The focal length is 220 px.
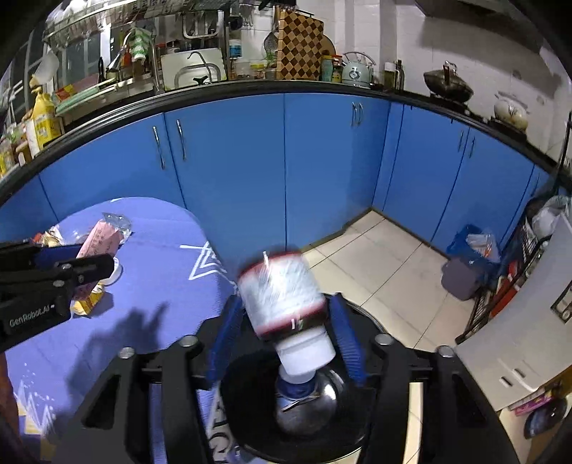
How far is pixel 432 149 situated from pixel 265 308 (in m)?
1.167

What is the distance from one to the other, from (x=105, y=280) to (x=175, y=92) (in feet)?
1.662

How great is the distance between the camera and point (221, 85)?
0.458 m

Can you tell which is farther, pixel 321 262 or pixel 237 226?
pixel 321 262

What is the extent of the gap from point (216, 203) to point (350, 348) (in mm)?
644

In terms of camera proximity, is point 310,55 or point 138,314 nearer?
point 138,314

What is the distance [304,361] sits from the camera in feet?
0.312

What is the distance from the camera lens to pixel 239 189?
682 millimetres

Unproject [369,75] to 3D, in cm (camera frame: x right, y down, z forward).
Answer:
(52.2, -103.7, 99.8)

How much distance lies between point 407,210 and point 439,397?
1.311 metres

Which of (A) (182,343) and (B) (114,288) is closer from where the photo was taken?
(A) (182,343)

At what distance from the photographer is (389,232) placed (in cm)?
122.0

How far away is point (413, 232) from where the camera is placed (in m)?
1.165

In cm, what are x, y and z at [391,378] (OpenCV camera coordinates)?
(3.2, 4.2, 5.2)

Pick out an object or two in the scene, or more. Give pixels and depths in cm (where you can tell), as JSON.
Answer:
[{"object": "white bottle", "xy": [281, 289], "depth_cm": 10.4}, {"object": "black bin", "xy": [359, 309]}]

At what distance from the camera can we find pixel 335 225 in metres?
1.133

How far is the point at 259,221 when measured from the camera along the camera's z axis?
0.811 metres

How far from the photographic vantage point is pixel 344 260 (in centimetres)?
105.7
